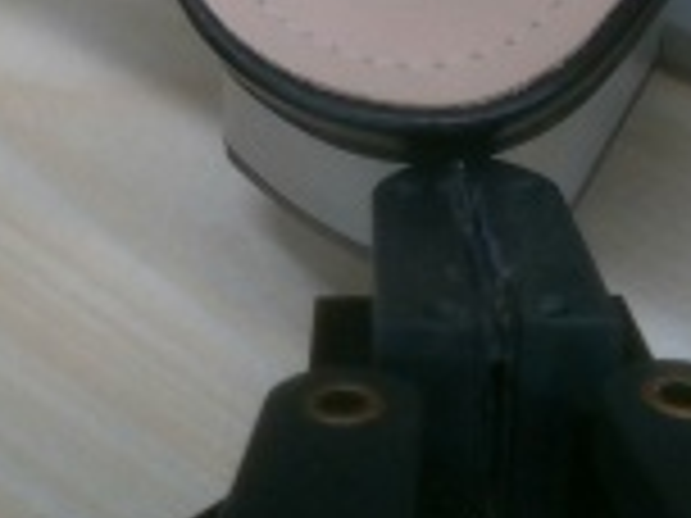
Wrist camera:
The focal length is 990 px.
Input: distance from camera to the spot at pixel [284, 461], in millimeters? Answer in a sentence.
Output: The spot at pixel [284, 461] sits 66 mm from the camera.
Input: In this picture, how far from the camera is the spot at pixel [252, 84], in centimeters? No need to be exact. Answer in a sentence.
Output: The estimated depth of the spot at pixel [252, 84] from the camera is 9 cm.
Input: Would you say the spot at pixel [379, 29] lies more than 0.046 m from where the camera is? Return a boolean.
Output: true
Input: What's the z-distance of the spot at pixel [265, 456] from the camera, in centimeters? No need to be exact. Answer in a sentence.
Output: From where the picture was taken, the spot at pixel [265, 456] is about 7 cm away.
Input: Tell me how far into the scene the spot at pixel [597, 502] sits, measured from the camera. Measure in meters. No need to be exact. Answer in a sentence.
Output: The distance from the camera to the spot at pixel [597, 502] is 0.08 m.
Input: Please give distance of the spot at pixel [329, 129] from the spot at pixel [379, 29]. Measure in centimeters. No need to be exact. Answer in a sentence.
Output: Going straight from the spot at pixel [329, 129] to the spot at pixel [379, 29] covers 1 cm.
